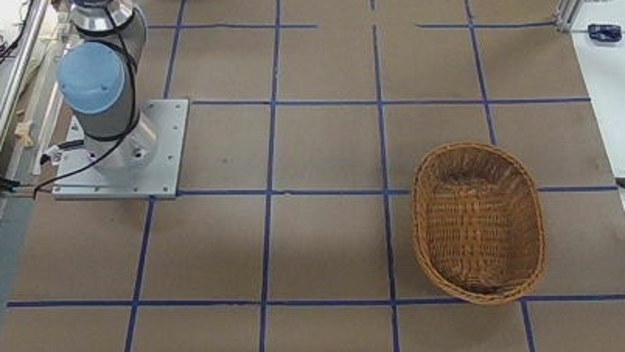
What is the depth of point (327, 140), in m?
1.253
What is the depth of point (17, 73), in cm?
224.5
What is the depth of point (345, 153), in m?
1.229
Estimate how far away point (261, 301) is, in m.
1.063
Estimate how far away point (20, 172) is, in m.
2.184
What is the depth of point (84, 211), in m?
1.161
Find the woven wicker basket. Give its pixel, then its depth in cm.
(478, 207), 114.1 cm
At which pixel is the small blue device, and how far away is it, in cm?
(600, 31), 149.7 cm
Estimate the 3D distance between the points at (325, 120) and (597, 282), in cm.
64.6
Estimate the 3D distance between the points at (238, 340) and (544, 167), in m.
0.729
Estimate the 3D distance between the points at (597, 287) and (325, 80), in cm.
73.5
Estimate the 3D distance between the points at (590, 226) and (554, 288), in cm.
16.7
